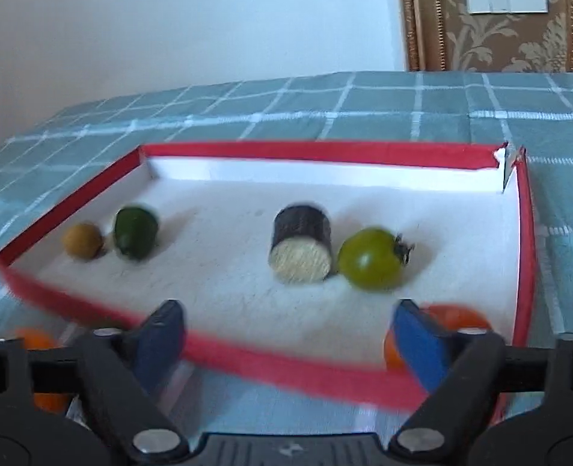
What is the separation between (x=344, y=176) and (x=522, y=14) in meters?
0.668

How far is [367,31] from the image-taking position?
82.3cm

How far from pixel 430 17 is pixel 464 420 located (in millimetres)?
807

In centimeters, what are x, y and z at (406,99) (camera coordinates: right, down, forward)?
(13.8, -15.2, 48.8)

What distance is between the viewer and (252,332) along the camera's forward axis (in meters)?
0.227

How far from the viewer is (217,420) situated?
185 millimetres

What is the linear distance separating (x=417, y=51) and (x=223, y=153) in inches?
21.66

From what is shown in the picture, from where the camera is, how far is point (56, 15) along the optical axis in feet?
2.649

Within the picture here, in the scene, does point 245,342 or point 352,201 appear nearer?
point 245,342

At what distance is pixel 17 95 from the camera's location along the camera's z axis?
35.67 inches

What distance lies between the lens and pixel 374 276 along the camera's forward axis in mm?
224

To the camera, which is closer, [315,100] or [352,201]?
[352,201]

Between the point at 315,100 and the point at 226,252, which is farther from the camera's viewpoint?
the point at 315,100

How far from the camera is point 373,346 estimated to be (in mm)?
206

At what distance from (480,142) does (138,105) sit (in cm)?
51.3

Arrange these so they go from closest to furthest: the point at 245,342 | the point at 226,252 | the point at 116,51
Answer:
the point at 245,342 < the point at 226,252 < the point at 116,51

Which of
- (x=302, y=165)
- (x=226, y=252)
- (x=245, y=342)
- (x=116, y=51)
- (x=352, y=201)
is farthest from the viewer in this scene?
(x=116, y=51)

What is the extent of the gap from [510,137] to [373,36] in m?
0.556

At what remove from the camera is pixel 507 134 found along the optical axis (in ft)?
1.222

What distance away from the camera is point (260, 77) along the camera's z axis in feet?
2.897

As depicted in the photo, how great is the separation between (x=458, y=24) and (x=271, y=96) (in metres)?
0.424

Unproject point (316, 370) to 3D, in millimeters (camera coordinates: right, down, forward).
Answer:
(11, 53, 167)

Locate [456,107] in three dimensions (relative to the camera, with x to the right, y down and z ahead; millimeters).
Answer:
(181, -131, 442)
